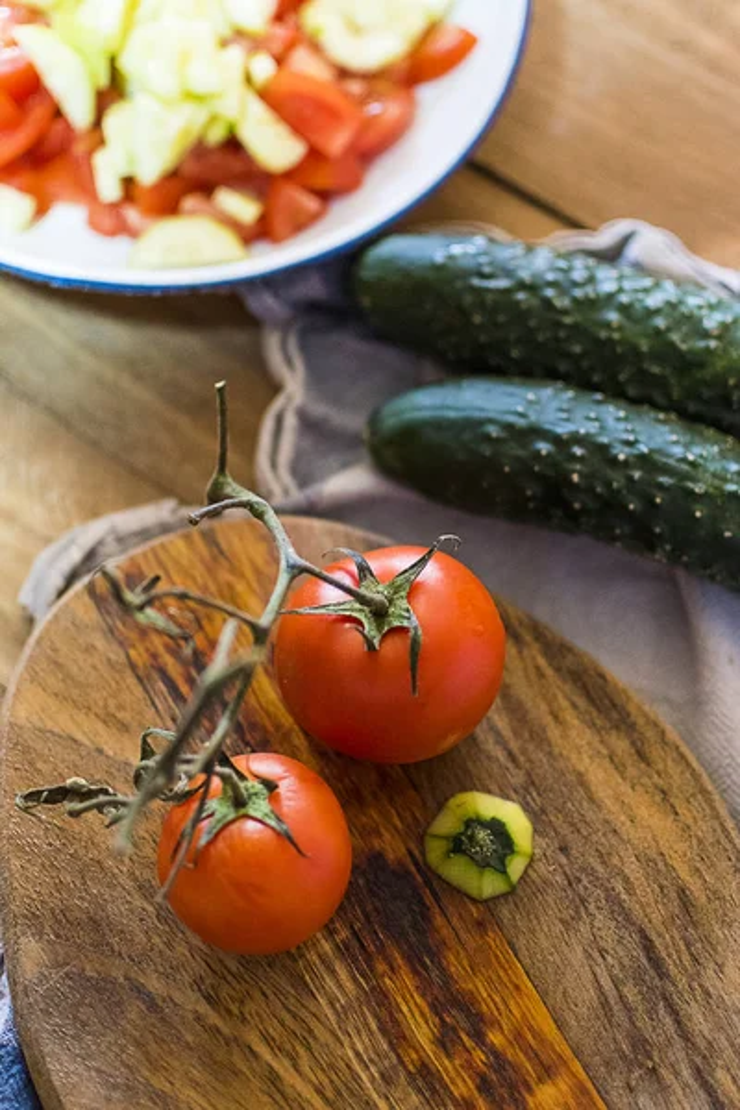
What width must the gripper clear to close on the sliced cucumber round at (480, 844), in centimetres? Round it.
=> 3 cm
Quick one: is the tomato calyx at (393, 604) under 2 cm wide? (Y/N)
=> N
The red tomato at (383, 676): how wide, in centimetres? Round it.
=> 6 cm
